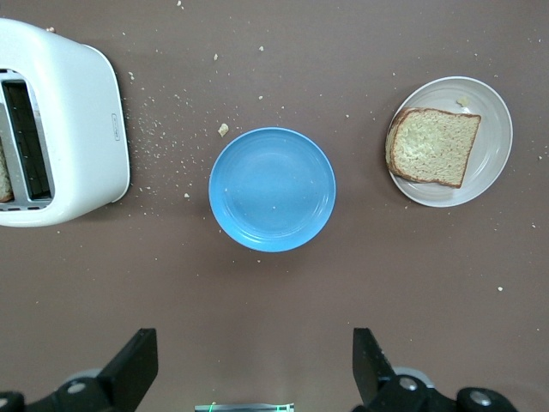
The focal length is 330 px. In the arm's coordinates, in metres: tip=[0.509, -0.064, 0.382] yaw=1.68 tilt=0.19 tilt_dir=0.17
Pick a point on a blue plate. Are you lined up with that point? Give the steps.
Blue plate: at (271, 179)
Spot straight below the gripper: (267, 182)
Error right in the image: about 0.007 m
Error up in the image: about 0.004 m
Image right, in the arm's axes = (cos(yaw), sin(yaw)) = (cos(1.68), sin(1.68)) = (-0.109, 0.994)
Image up, in the arm's axes = (-sin(yaw), cos(yaw)) = (-0.994, -0.109)
Move = error right * image right + error up * image up = 0.007 * (-0.109, 0.994) + 0.004 * (-0.994, -0.109) = (-0.005, 0.007) m
Target = tip + move = (0.509, -0.064) + (-0.005, 0.007) = (0.504, -0.057) m
Distance to move = sqrt((-0.005)^2 + 0.007^2) = 0.009 m
Lined up (within 0.02 m)? 0.009 < 0.02, so yes
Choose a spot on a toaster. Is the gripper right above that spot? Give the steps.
Toaster: at (63, 148)
Spot straight below the gripper: (267, 182)
Error right in the image: about -0.219 m
Error up in the image: about 0.074 m
Image right, in the arm's axes = (cos(yaw), sin(yaw)) = (cos(1.68), sin(1.68)) = (-0.109, 0.994)
Image up, in the arm's axes = (-sin(yaw), cos(yaw)) = (-0.994, -0.109)
Move = error right * image right + error up * image up = -0.219 * (-0.109, 0.994) + 0.074 * (-0.994, -0.109) = (-0.050, -0.226) m
Target = tip + move = (0.509, -0.064) + (-0.050, -0.226) = (0.459, -0.290) m
Distance to move = sqrt((-0.050)^2 + (-0.226)^2) = 0.231 m
Lined up (within 0.02 m)? 0.231 >= 0.02, so no
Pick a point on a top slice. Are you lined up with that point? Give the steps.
Top slice: at (430, 142)
Spot straight below the gripper: (267, 182)
Error right in the image: about 0.244 m
Error up in the image: about 0.062 m
Image right, in the arm's axes = (cos(yaw), sin(yaw)) = (cos(1.68), sin(1.68)) = (-0.109, 0.994)
Image up, in the arm's axes = (-sin(yaw), cos(yaw)) = (-0.994, -0.109)
Move = error right * image right + error up * image up = 0.244 * (-0.109, 0.994) + 0.062 * (-0.994, -0.109) = (-0.088, 0.236) m
Target = tip + move = (0.509, -0.064) + (-0.088, 0.236) = (0.421, 0.172) m
Distance to move = sqrt((-0.088)^2 + 0.236^2) = 0.252 m
Lined up (within 0.02 m)? 0.252 >= 0.02, so no
